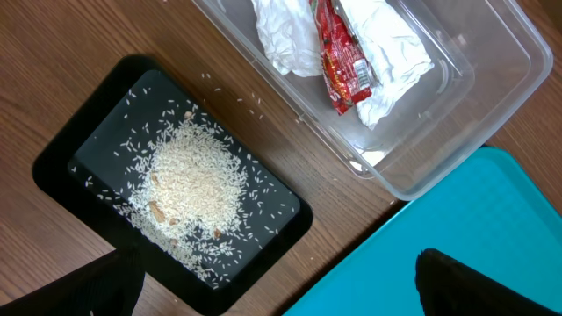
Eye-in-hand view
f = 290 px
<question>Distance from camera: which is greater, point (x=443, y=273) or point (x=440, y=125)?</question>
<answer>Point (x=440, y=125).</answer>
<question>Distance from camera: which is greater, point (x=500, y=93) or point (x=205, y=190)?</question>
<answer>Point (x=205, y=190).</answer>
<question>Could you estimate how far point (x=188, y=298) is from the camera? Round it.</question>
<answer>14 in.</answer>
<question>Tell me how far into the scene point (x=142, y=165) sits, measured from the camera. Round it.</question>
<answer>14 in.</answer>
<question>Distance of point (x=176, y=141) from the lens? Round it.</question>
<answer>13 in.</answer>
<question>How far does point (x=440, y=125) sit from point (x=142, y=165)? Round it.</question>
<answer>14 in.</answer>
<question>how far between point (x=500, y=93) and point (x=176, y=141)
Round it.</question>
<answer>14 in.</answer>
